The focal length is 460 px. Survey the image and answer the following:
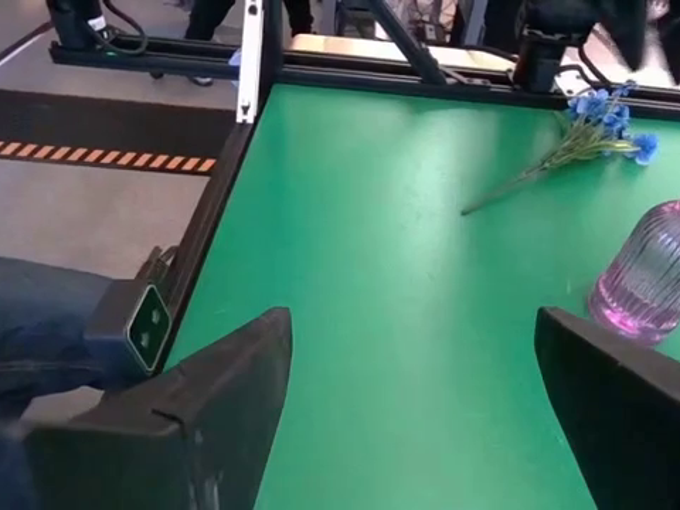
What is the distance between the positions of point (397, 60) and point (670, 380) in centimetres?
66.7

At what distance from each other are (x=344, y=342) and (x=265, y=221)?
15.2 centimetres

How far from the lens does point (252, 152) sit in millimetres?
514

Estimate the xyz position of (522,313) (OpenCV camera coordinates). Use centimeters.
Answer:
(14.7, 4.7, 35.9)

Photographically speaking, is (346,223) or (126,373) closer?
(126,373)

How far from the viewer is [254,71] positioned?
568mm

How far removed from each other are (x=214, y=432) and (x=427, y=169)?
46.4 cm

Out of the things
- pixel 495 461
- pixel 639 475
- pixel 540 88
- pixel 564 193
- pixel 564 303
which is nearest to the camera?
pixel 639 475

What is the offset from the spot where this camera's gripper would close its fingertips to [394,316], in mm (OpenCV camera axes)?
(24, 29, 247)

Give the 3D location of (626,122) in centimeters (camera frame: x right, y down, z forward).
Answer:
(34.4, -15.9, 52.1)

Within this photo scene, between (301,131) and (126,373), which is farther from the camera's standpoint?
(301,131)

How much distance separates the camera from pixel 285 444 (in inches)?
11.16

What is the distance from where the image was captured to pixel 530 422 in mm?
294

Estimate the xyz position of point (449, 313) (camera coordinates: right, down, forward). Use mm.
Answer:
(88, 47, 358)

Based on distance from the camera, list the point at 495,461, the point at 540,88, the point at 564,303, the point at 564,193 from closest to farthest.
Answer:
the point at 495,461 < the point at 564,303 < the point at 564,193 < the point at 540,88

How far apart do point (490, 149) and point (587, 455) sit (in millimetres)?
498

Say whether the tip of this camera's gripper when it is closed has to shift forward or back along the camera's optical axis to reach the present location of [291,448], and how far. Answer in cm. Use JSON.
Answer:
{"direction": "forward", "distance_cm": 17.4}

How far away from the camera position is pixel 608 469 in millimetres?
77

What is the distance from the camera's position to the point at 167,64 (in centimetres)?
64.8

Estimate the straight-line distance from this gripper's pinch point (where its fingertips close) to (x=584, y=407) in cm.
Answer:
3.9

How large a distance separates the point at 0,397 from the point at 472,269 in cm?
46.4

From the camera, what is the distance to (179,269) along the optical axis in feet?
1.251

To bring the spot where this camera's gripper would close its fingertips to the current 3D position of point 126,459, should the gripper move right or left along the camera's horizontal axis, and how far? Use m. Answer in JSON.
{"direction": "left", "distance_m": 0.040}

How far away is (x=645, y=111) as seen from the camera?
60.4 cm

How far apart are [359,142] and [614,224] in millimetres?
289

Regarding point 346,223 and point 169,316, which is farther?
point 346,223

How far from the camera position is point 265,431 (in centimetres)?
8.7
